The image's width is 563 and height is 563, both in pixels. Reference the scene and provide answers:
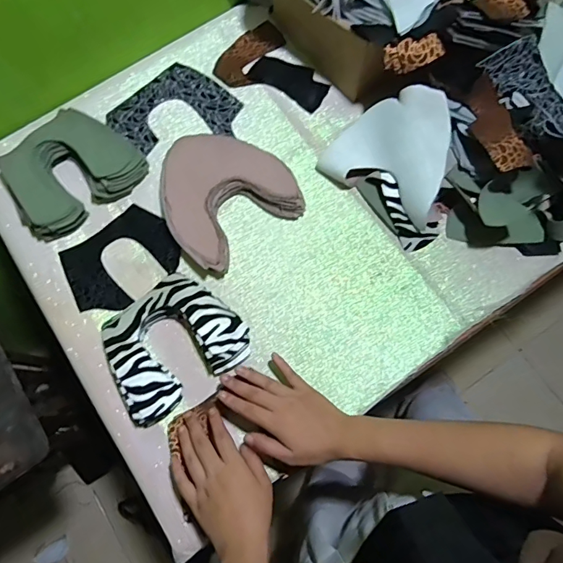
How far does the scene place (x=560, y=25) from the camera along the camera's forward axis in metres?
0.56

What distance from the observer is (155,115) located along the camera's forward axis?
25.19 inches

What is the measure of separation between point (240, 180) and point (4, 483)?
47.1cm

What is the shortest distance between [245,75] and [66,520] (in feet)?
3.85

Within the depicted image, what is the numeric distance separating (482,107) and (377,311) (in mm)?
297

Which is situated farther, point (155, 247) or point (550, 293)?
point (550, 293)

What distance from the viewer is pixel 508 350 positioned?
4.180 ft

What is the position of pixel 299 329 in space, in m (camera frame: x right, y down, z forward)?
(0.023, 0.062, 0.564)

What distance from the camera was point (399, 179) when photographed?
56.7 centimetres

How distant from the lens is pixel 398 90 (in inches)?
21.85

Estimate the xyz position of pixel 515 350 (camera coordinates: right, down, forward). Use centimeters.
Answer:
(67.4, 20.0, 126.7)

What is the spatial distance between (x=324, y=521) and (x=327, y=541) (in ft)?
0.20

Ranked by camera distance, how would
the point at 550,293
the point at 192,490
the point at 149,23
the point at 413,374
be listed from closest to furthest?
1. the point at 192,490
2. the point at 413,374
3. the point at 149,23
4. the point at 550,293

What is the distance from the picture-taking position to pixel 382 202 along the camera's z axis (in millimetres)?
585

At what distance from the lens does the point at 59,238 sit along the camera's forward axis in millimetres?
587

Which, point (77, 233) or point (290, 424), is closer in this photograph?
point (290, 424)

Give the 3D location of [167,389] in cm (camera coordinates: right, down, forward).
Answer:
(-13.3, 12.6, 50.9)

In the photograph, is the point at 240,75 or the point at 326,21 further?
the point at 240,75

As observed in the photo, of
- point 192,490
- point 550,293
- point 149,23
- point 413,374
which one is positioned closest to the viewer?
point 192,490

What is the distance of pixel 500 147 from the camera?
0.53 meters

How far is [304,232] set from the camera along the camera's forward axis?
595 millimetres

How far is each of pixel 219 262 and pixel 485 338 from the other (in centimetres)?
103.0

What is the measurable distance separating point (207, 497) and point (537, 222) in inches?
20.41
